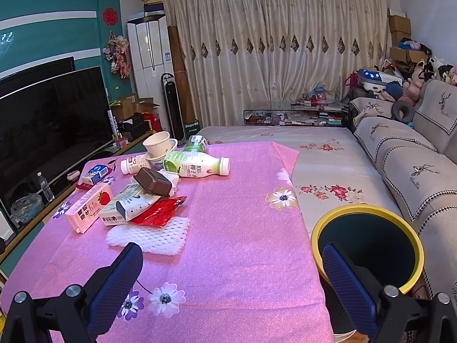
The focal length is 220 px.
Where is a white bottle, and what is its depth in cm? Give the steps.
Location: (187, 164)
Opposite edges: (163, 163), (229, 166)
Span in pixels = sqrt((229 - 163)^2 + (166 - 163)^2) = 66 px
Real span ≈ 15.3 cm
Depth = focal length * real span / span in pixels = 220 * 15.3 / 66 = 51.0 cm
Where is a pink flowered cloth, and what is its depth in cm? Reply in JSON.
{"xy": [233, 319], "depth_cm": 22.1}
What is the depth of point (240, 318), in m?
0.221
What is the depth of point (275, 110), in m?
2.679
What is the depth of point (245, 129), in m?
2.496
